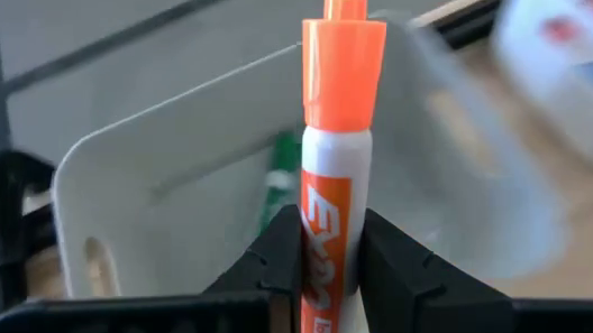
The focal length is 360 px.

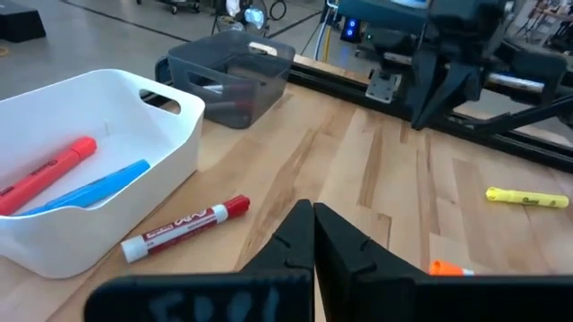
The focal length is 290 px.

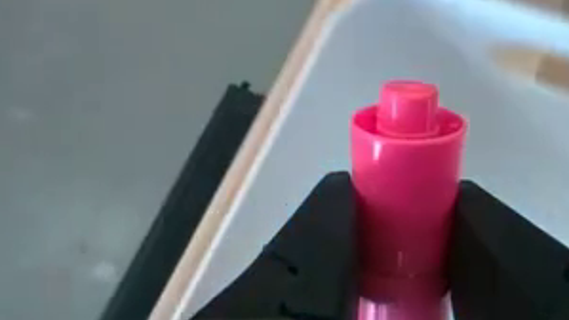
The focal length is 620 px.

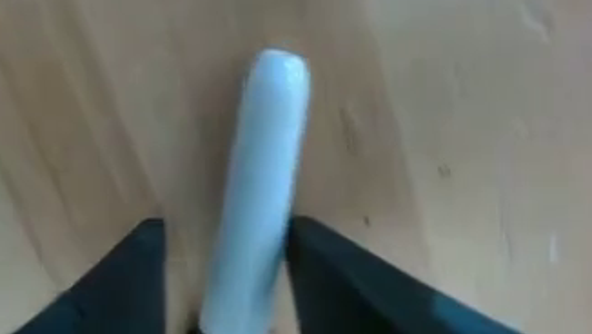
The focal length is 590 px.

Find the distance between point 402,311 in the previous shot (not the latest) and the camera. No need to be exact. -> 0.10 m
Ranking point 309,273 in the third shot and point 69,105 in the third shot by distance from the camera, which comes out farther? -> point 69,105 in the third shot
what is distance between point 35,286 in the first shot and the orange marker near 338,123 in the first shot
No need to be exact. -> 0.26 m
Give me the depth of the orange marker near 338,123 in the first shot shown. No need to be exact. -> 0.07 m
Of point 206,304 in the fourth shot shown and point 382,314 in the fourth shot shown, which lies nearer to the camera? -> point 382,314 in the fourth shot shown
